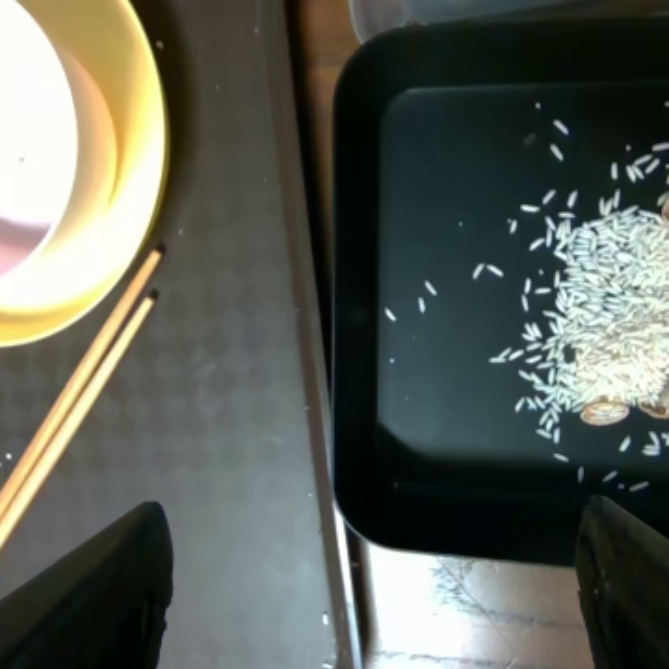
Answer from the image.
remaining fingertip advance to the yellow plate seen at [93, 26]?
0.205 m
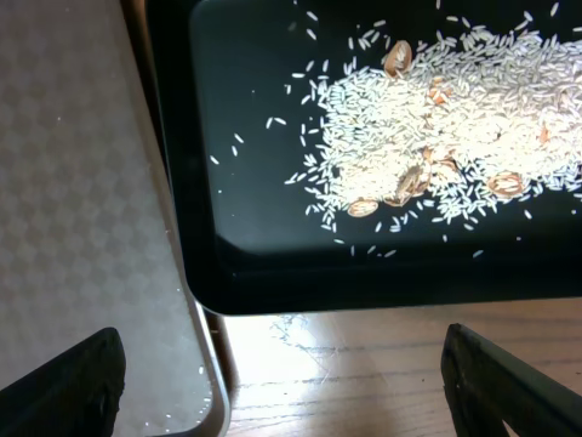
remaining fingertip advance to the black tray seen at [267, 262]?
0.147 m
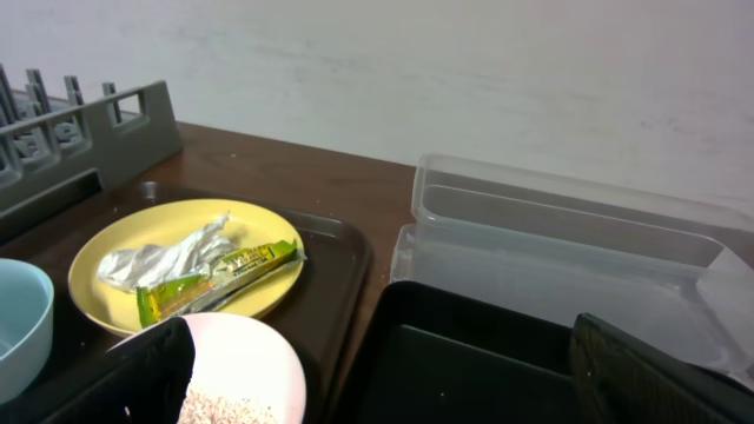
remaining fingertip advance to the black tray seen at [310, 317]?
0.178 m
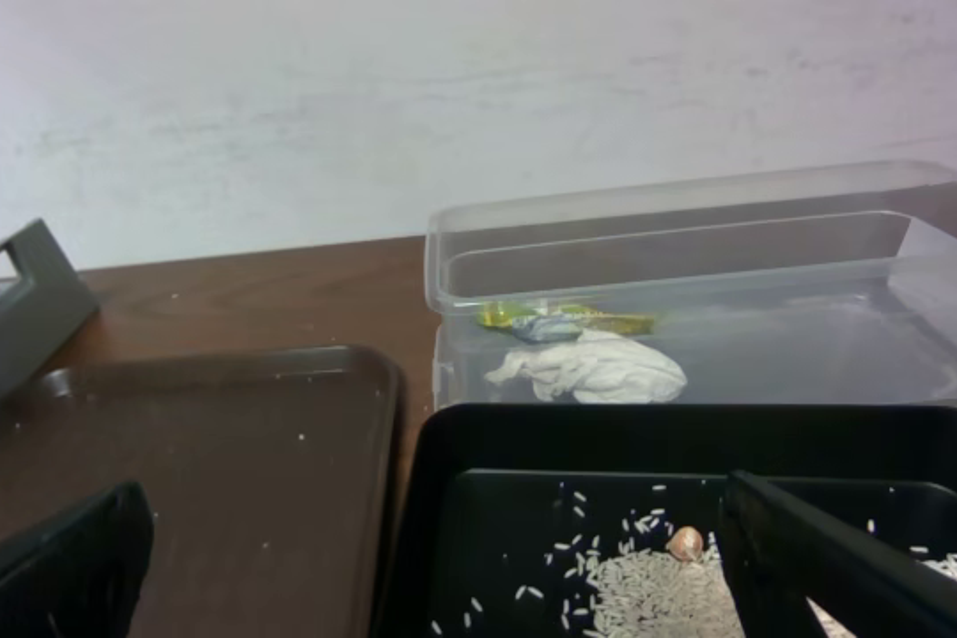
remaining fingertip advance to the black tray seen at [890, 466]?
0.154 m
